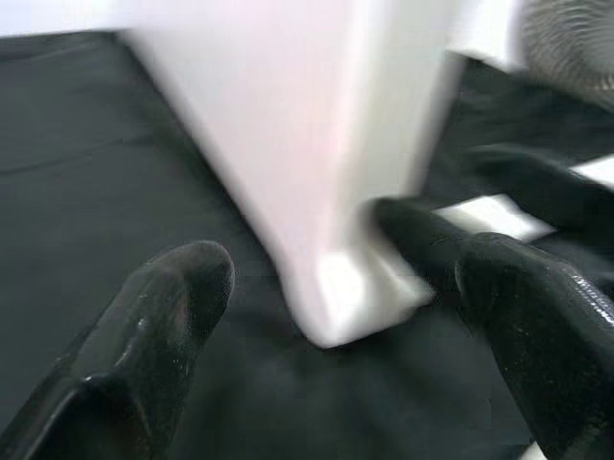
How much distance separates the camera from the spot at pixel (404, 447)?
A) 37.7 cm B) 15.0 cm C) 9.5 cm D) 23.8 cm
B
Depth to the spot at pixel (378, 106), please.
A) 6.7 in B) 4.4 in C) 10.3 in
B
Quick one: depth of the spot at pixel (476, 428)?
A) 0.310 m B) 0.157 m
B
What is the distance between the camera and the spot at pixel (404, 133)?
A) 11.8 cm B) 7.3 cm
A
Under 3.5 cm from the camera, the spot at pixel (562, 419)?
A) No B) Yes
A
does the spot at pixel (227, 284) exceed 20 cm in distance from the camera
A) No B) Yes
A
